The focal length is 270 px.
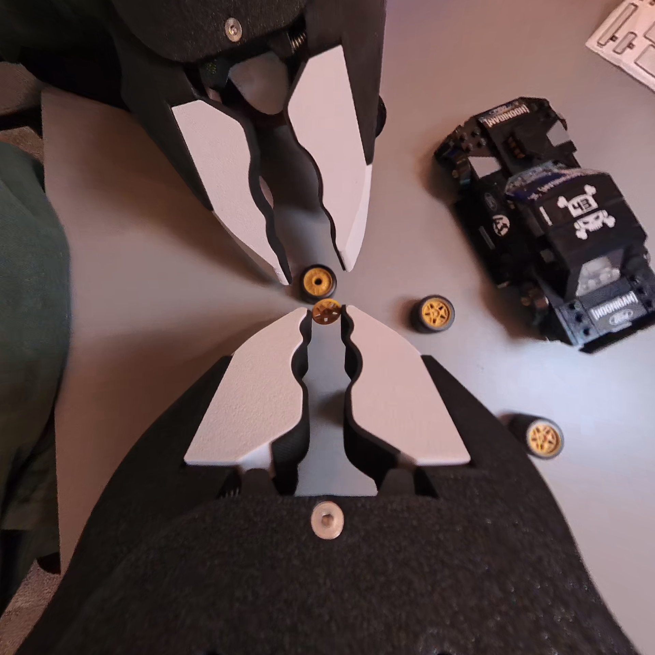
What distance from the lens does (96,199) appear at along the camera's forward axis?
0.194 meters

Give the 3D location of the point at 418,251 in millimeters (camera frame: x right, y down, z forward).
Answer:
(62, -52, 189)

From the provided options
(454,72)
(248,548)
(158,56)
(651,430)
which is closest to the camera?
(248,548)

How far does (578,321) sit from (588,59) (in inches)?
8.53

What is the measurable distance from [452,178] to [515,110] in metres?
0.047

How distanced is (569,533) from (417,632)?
0.117ft

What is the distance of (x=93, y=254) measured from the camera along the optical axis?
0.617 feet

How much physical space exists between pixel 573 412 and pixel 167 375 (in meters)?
0.259

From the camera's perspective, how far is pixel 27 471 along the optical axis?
16.3 cm

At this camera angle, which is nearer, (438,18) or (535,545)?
(535,545)

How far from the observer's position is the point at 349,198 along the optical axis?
130 mm

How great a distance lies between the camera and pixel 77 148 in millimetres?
199

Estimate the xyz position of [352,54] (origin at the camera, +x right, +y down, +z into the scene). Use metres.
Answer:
(0.009, -0.100, 0.101)

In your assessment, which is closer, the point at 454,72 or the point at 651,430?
the point at 651,430

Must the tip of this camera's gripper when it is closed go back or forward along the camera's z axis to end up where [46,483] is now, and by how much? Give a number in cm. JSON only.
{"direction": "forward", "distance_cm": 2.2}

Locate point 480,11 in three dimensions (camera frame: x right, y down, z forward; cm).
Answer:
(12.0, -24.8, 21.6)

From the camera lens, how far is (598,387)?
17.6 centimetres

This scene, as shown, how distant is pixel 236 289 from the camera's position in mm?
185

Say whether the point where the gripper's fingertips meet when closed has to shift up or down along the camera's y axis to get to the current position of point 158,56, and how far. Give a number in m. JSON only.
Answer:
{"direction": "up", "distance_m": 0.093}

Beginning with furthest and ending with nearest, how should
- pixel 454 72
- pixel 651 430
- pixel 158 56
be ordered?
pixel 454 72 → pixel 651 430 → pixel 158 56

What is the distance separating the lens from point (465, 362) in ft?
0.584

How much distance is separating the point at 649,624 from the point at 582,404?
0.124m

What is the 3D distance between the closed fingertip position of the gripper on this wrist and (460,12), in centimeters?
27.1

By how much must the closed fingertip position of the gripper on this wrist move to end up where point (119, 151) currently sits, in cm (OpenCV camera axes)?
(-15.0, -11.9, 5.5)

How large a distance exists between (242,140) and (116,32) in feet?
0.168

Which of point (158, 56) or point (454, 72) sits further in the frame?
point (454, 72)

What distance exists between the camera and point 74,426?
0.562 ft
